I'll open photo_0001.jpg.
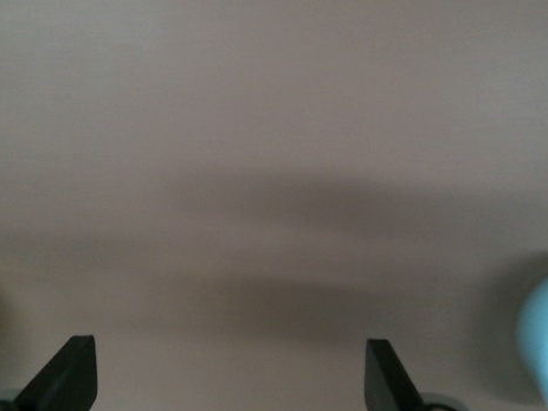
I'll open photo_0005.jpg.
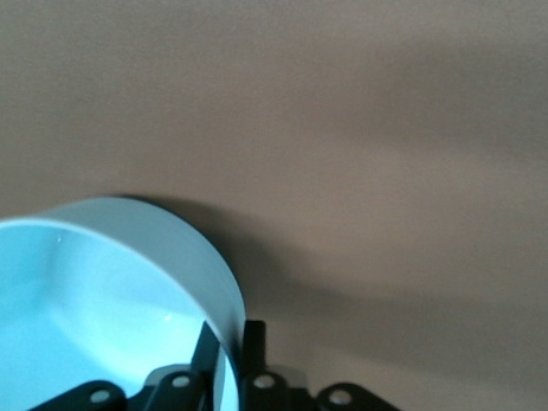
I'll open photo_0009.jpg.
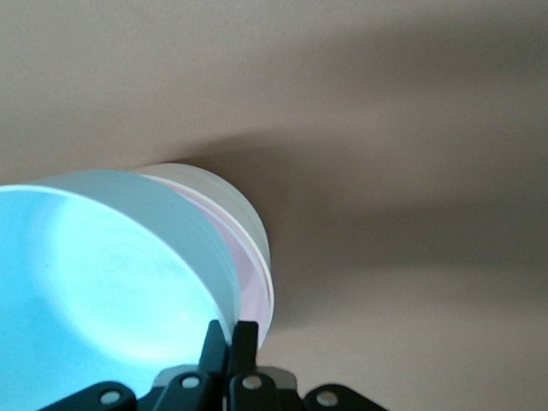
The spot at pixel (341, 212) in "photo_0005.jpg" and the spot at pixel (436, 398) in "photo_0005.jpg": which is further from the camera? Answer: The spot at pixel (436, 398) in "photo_0005.jpg".
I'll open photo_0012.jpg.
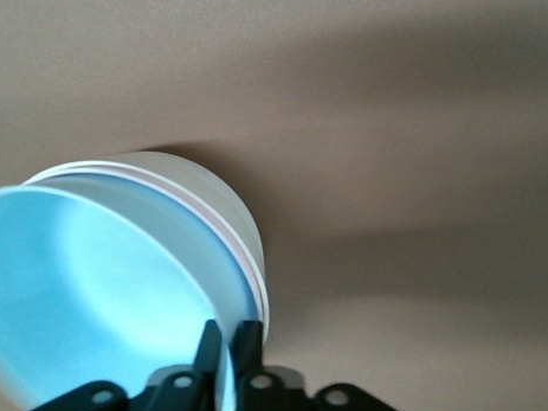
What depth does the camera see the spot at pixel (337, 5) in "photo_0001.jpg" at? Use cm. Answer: 28.2 centimetres.
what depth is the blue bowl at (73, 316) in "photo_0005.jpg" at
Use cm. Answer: 20.7 centimetres.
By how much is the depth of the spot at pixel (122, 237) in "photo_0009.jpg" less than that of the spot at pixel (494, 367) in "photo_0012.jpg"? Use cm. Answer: 3.7 centimetres.
